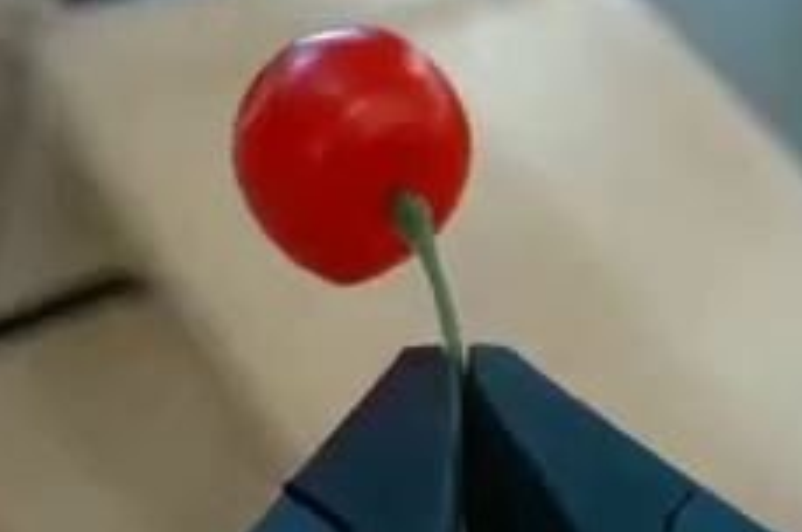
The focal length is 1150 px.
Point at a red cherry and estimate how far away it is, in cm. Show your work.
Position in the image: (351, 138)
Endpoints: (268, 232), (432, 68)
Size in pixels = sqrt((432 - 268)^2 + (232 - 68)^2) = 232 px
Physical size: about 2.3 cm
Depth = focal length * physical size / size in pixels = 1150 * 2.3 / 232 = 11.4 cm
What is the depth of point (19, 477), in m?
0.361
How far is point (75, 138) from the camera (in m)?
0.268
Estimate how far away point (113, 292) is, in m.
0.413
